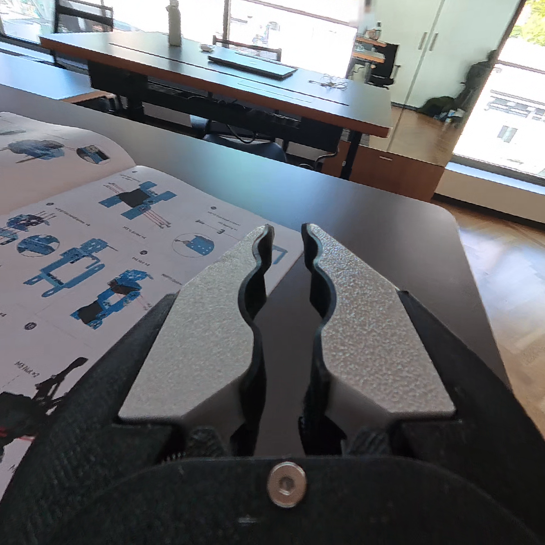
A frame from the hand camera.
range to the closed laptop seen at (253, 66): 127 centimetres
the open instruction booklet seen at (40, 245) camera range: 24 centimetres
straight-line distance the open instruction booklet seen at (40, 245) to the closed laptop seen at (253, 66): 130 centimetres
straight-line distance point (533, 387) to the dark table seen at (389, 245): 176 centimetres
